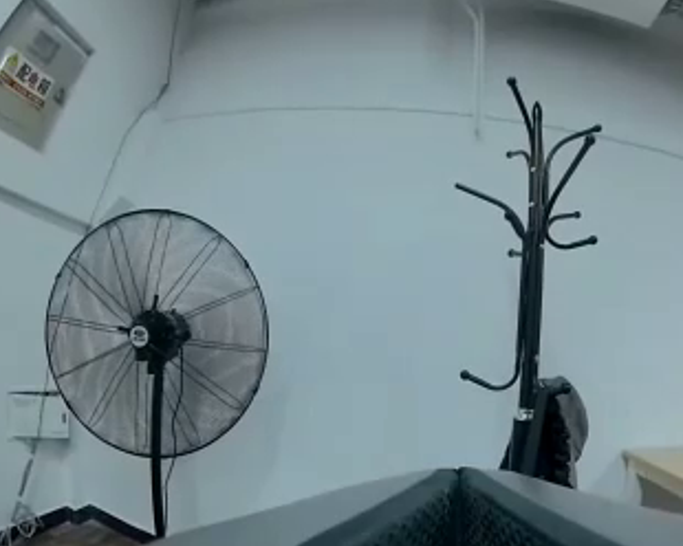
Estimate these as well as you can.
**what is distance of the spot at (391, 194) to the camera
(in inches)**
Its depth is about 56.9 inches.

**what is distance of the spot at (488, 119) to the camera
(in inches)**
Its depth is about 55.7 inches.

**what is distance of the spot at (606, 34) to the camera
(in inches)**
Its depth is about 54.0 inches.

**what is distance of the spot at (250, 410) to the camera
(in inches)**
Its depth is about 55.3 inches.

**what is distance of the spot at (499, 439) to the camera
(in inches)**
Its depth is about 43.3 inches.

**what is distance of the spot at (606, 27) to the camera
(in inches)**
Its depth is about 54.4 inches.

